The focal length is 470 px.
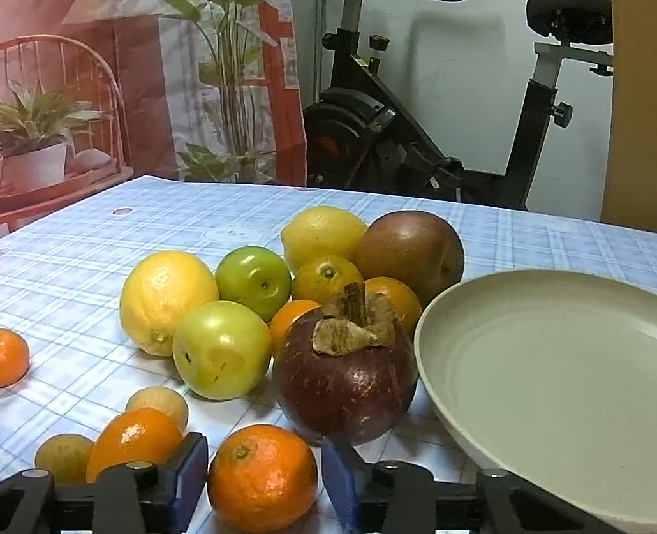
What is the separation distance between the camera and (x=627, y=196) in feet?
1.839

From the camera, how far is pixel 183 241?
420 millimetres

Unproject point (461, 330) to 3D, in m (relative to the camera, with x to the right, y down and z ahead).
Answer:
(0.073, 0.033, 0.252)

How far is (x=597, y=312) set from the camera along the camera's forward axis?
26.8 centimetres

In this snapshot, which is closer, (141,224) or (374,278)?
(374,278)

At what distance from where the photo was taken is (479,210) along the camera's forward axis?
489mm

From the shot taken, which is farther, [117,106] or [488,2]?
[488,2]

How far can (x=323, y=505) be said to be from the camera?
0.518 feet

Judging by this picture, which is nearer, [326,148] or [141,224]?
[141,224]

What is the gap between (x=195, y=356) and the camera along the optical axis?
0.201m

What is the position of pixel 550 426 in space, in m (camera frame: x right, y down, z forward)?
(0.103, 0.068, 0.190)

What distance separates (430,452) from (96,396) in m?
0.165

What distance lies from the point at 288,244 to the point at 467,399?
150mm

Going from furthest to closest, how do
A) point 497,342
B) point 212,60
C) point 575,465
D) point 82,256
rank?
point 212,60
point 82,256
point 497,342
point 575,465

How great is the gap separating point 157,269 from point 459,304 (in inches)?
6.50

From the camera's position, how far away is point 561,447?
0.178m

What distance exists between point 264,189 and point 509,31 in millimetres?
992

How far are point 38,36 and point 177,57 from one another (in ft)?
1.085

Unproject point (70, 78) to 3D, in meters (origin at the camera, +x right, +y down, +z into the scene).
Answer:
(-0.519, -0.415, 0.838)

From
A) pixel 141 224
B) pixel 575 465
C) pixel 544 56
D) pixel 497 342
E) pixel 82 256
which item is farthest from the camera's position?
pixel 544 56

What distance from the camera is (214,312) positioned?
209 mm

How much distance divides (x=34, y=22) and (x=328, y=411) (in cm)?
99.2

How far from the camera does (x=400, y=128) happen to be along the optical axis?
1207 mm
